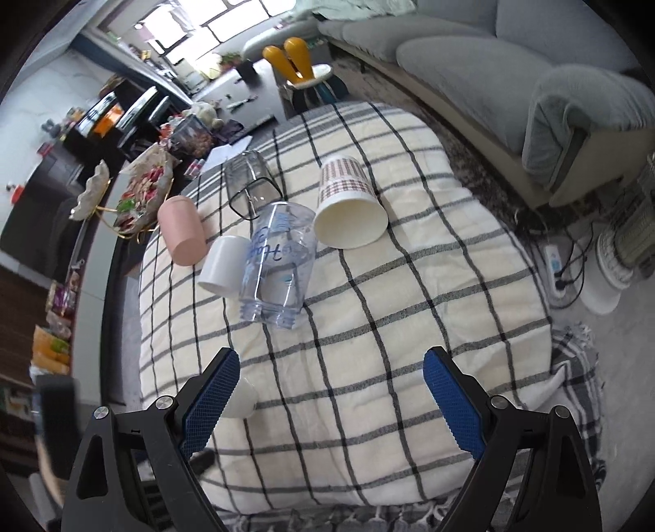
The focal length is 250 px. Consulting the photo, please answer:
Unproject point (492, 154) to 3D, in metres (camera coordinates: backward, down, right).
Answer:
(-0.554, -0.371, 0.470)

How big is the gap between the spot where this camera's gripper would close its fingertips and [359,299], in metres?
0.13

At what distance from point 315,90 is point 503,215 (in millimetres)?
1090

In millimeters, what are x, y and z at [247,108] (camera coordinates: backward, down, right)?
(-719, -632, -303)

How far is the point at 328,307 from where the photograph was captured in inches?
10.20

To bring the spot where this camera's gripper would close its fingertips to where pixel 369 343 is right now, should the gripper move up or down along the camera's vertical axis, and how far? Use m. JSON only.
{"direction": "down", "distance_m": 0.022}

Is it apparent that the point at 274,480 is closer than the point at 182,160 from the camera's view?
Yes

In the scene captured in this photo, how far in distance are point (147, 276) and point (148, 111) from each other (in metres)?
2.63

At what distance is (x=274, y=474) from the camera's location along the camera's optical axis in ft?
0.69

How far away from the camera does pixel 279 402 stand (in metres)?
0.24

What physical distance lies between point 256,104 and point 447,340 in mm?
926

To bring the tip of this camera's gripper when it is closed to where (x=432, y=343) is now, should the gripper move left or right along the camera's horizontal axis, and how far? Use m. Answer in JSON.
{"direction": "right", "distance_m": 0.091}

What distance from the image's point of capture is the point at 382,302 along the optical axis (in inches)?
9.50

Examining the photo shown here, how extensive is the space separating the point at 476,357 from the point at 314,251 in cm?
18.7

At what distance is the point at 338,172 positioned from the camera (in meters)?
0.24

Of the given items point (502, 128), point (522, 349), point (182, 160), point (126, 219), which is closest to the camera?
point (522, 349)

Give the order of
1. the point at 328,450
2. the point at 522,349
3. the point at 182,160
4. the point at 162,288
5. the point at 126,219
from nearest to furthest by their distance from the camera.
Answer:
the point at 522,349, the point at 328,450, the point at 162,288, the point at 126,219, the point at 182,160

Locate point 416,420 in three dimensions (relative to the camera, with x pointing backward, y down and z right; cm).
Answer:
(-19.2, 12.4, 7.6)

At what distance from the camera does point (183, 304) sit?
33.8cm

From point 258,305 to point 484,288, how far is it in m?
0.21

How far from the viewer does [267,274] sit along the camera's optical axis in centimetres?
22.3

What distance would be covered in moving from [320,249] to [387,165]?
141 mm

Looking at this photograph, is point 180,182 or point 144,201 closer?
point 144,201

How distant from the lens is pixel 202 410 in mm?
73

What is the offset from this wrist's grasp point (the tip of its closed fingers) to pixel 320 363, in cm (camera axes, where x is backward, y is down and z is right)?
(-11.2, 4.4, -1.2)

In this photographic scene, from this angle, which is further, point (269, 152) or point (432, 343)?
point (269, 152)

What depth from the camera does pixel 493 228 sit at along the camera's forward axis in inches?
8.79
